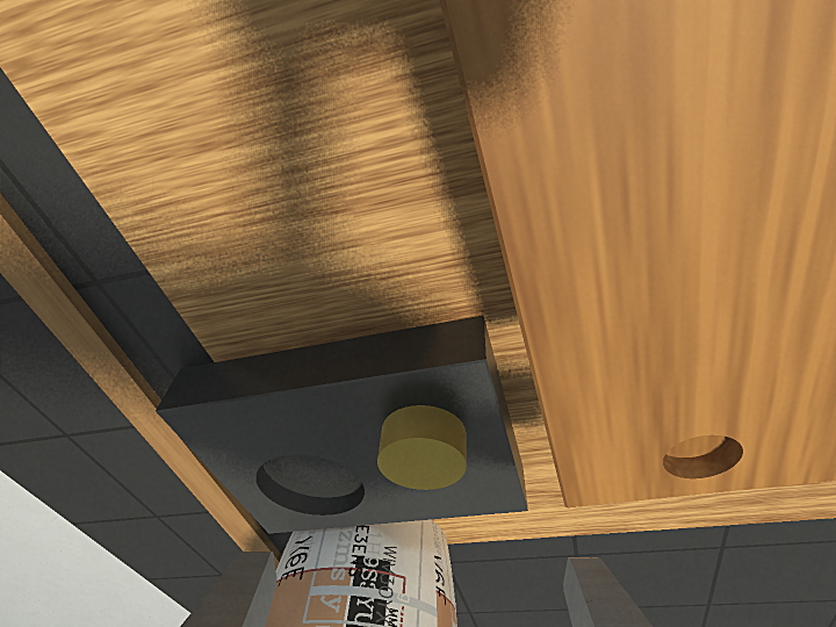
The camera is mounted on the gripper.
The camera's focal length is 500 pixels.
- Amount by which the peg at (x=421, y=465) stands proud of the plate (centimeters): 1.0
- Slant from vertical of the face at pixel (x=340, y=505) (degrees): 0
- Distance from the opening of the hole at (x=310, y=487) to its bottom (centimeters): 0.7
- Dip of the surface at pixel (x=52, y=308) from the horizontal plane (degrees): 0
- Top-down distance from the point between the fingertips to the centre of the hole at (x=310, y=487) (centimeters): 4.7
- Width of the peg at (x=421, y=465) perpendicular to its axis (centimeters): 2.3
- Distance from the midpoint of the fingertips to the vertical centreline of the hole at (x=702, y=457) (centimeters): 6.7
